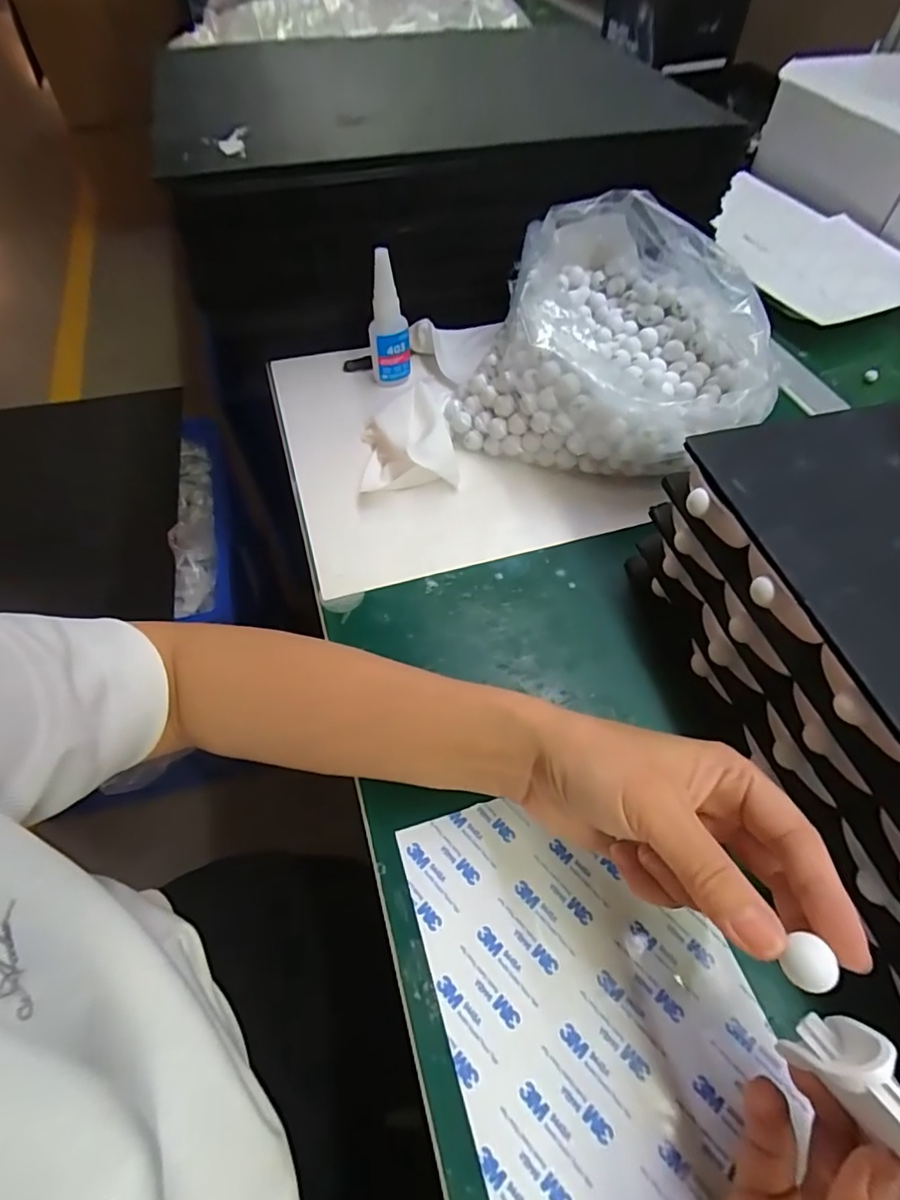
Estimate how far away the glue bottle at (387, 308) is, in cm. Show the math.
Edges: (380, 247), (394, 386)
True span: about 11.6 cm
Apparent span = sqrt((394 - 380)^2 + (386 - 247)^2) = 140 px
Focal length: about 560 px
Distance from the camera = focal length * true span / apparent span = 560 * 11.6 / 140 = 46.4 cm
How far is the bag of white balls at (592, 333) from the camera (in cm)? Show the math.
Edges: (453, 394), (778, 394)
True span: about 26.1 cm
Apparent span = 778 - 453 = 325 px
Distance from the camera = focal length * true span / apparent span = 560 * 26.1 / 325 = 45.0 cm
